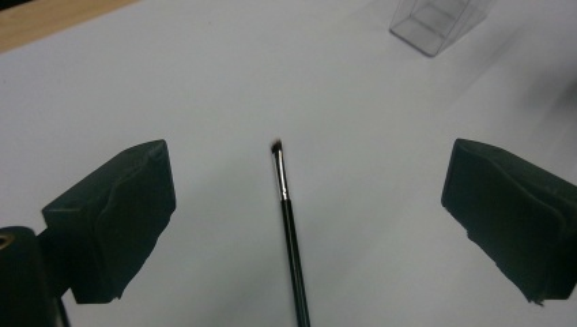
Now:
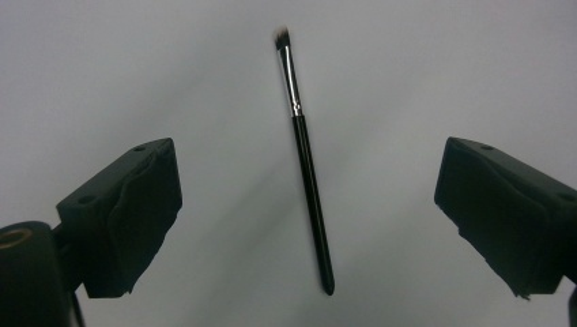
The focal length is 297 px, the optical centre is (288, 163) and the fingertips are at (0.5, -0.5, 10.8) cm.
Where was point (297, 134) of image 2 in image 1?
[284, 214]
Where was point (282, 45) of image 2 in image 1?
[276, 150]
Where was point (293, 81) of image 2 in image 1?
[283, 174]
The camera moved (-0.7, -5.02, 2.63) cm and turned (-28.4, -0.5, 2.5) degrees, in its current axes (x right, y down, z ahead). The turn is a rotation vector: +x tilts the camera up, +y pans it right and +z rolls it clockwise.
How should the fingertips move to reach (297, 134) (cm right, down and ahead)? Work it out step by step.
In image 1: (284, 214)
Lens distortion: small
Corrected for the turn = (284, 214) rotated by (28.4, 0.5, -2.5) degrees = (285, 63)
Parallax in y = 63 - 134 = -71 px
Pixels from centre = 63 - 163 = -100 px
Depth = (focal length * move down - pixels from centre * move ahead) / parallax = (297 * (-5.02) - (-100) * 2.63) / (-71) = (-1490.94 - (-263)) / (-71) = -1227.94 / (-71) = 17.3 cm
Right of the camera = (x - centre x) * depth / focal length = (297 - 288) * 17.3 / 297 = 0.5 cm
Down from the camera = (y - centre y) * depth / focal length = (134 - 163) * 17.3 / 297 = -1.7 cm
Offset = (right, down, depth) - fingertips = (0.5, -1.7, 17.3) - (0.5, -0.5, 10.8) = (0.0, -1.2, 6.5) cm
Between the fingers? no
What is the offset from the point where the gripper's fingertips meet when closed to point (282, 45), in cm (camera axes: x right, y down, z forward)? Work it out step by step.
In image 1: (276, 150)
Lens distortion: small
Corrected for the turn = (276, 150) rotated by (28.4, 0.5, -2.5) degrees = (273, -14)
Parallax in y = -14 - 45 = -59 px
Pixels from centre = -14 - 163 = -177 px
Depth = (focal length * move down - pixels from centre * move ahead) / parallax = (297 * (-5.02) - (-177) * 2.63) / (-59) = (-1490.94 - (-465.51)) / (-59) = -1025.43 / (-59) = 17.4 cm
Right of the camera = (x - centre x) * depth / focal length = (282 - 288) * 17.4 / 297 = -0.4 cm
Down from the camera = (y - centre y) * depth / focal length = (45 - 163) * 17.4 / 297 = -6.9 cm
Offset = (right, down, depth) - fingertips = (-0.4, -6.9, 17.4) - (0.5, -0.5, 10.8) = (-0.9, -6.4, 6.6) cm
Between the fingers? no
